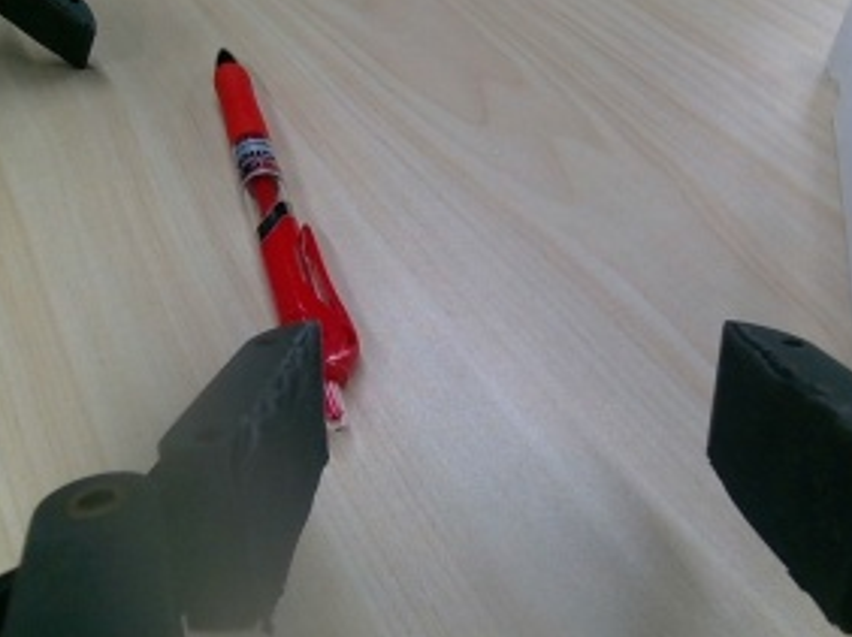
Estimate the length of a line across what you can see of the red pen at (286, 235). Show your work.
Actual size: about 1.3 cm
Endpoints: (262, 246), (309, 227)
Size in pixels = sqrt((309 - 262)^2 + (246 - 227)^2) = 51 px
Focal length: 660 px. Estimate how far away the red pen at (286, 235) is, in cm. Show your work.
Distance from the camera = focal length * actual size / size in pixels = 660 * 1.3 / 51 = 16.8 cm
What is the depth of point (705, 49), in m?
0.214
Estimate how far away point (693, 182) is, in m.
0.179
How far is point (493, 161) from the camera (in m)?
0.188
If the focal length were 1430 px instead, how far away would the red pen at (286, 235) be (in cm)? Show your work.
Distance from the camera = focal length * actual size / size in pixels = 1430 * 1.3 / 51 = 36.5 cm
